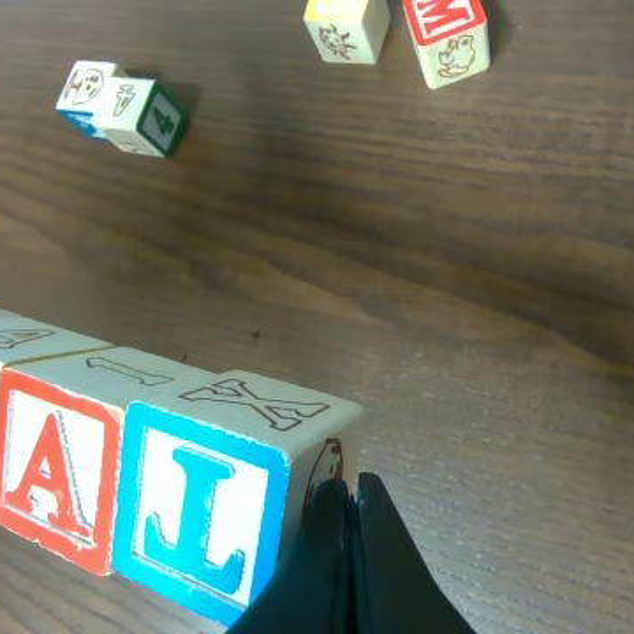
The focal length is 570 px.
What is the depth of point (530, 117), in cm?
25.1
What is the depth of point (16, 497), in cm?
10.1
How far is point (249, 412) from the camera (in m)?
0.093
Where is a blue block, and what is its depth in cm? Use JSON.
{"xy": [203, 478], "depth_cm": 8.5}
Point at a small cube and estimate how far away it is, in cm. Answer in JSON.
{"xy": [441, 32], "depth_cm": 24.1}
